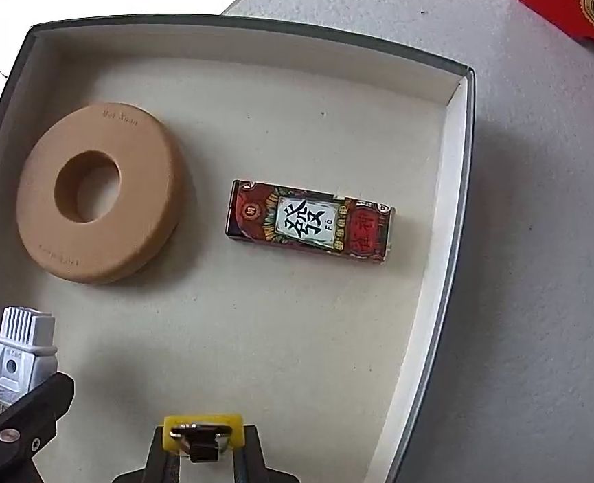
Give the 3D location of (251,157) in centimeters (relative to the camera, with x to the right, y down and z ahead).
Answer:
(-1.9, -3.7, 18.4)

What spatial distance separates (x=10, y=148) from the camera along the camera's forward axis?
0.17 metres

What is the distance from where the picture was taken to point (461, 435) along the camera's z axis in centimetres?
17.1

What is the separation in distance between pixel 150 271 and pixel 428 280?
0.389ft

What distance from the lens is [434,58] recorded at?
158mm

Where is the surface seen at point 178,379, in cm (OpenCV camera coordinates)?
(-5.1, 5.9, 17.0)

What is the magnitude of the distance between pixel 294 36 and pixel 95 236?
11.9 cm

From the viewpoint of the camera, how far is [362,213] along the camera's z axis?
6.69 inches

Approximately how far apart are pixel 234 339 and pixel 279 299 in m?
0.03

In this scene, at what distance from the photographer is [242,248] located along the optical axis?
0.18 meters

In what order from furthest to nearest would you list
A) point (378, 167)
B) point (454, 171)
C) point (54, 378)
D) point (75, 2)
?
point (75, 2) → point (378, 167) → point (454, 171) → point (54, 378)

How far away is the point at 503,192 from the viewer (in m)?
0.19

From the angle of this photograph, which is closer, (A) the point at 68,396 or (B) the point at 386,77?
(A) the point at 68,396

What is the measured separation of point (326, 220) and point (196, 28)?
0.330ft

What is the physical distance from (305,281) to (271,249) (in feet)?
0.06

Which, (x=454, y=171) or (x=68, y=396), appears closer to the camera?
(x=68, y=396)

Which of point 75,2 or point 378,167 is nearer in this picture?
point 378,167

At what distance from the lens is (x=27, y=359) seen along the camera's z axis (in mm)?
133

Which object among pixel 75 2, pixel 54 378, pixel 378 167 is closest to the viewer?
pixel 54 378

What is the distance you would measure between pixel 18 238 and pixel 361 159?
16.6 cm

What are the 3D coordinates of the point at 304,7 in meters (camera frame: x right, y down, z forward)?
(0.010, -0.125, 0.202)

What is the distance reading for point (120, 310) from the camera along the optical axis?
17.4 cm

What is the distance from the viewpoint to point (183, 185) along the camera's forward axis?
17.4cm
